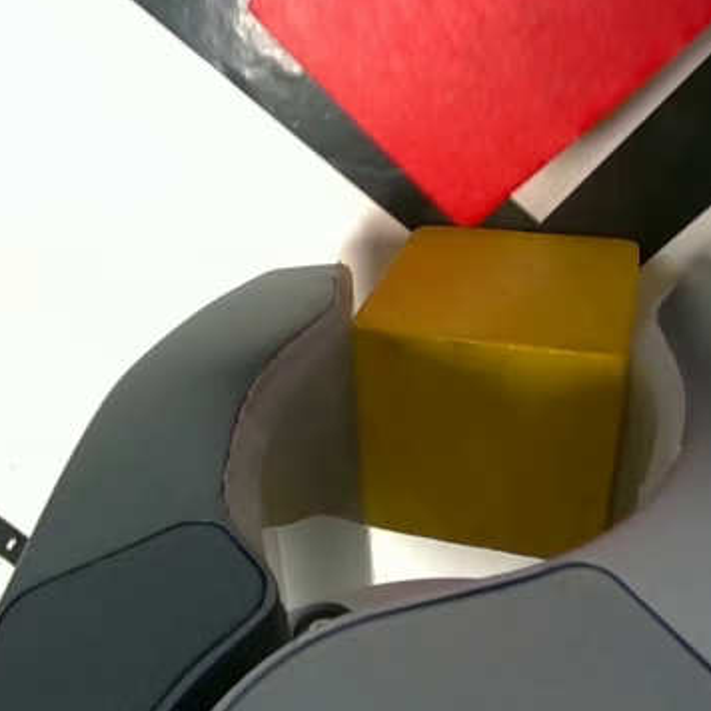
how long the yellow cube at pixel [496, 388] in real life
Around 2 inches

How far into the scene is the yellow cube at pixel [496, 388], counting from the camera?
Around 4 inches

Estimate the true distance between the yellow cube at pixel [496, 388] and the red cube at pixel [488, 10].
Around 2 inches

